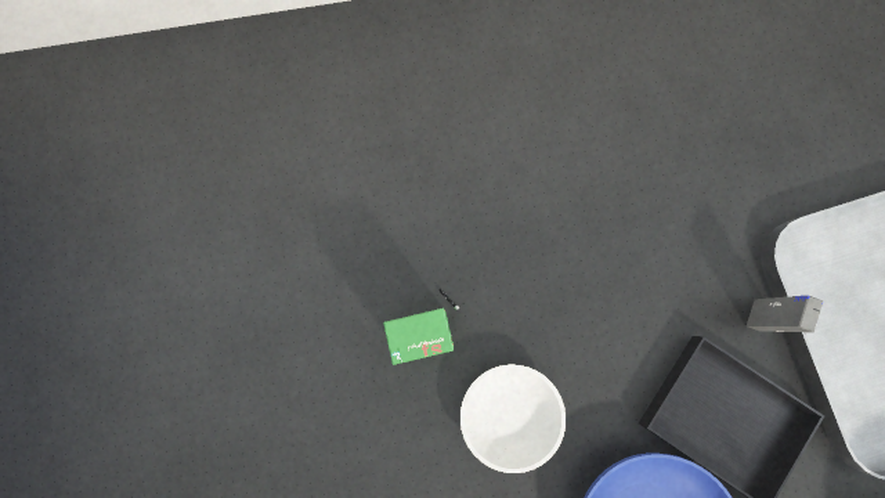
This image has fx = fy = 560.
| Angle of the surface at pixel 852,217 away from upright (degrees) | 90 |
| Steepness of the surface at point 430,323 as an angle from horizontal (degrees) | 0 |
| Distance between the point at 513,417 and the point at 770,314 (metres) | 0.206 |
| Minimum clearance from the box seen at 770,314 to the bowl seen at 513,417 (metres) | 0.160 |
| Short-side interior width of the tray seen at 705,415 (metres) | 0.078 |
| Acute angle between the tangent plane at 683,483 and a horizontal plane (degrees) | 33 |
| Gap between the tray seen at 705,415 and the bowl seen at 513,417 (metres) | 0.061 |
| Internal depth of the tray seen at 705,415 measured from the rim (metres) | 0.019 |
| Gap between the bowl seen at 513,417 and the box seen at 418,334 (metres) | 0.029 |
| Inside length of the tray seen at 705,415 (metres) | 0.100 |
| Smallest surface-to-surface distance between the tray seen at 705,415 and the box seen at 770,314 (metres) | 0.030 |
